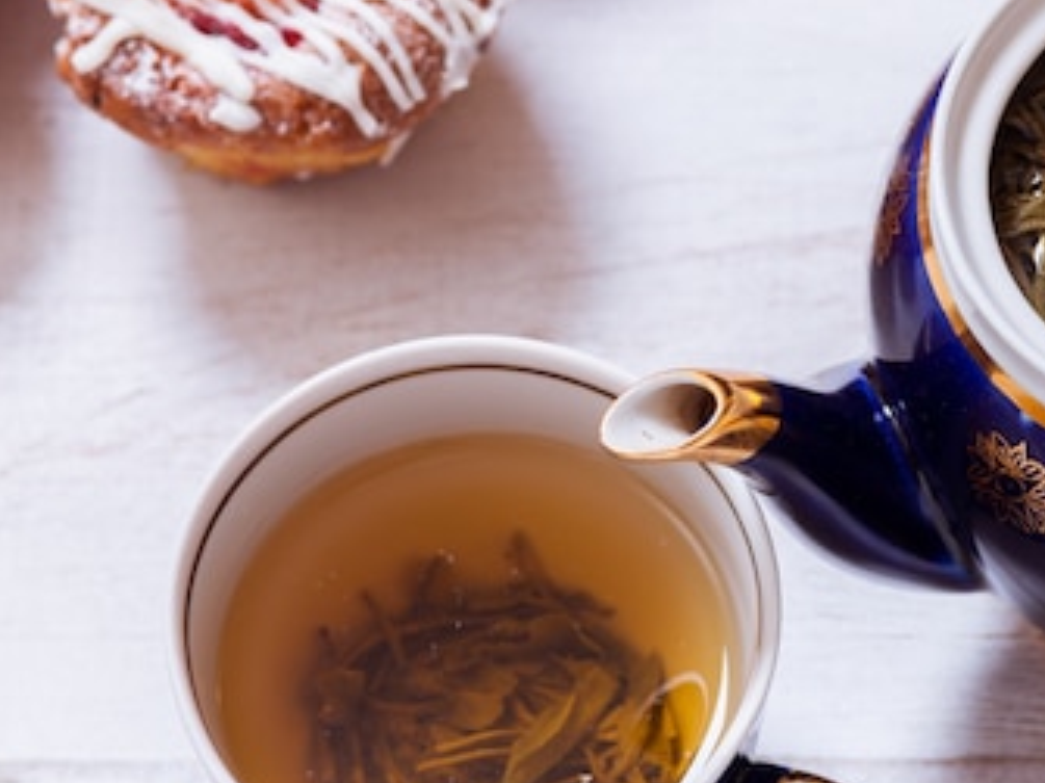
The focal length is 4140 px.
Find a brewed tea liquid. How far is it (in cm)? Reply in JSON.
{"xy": [478, 534], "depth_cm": 67.6}
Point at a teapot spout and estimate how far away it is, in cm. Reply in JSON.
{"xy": [803, 463], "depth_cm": 61.8}
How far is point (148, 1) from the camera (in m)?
0.697
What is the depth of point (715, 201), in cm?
72.9
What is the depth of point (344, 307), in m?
0.723
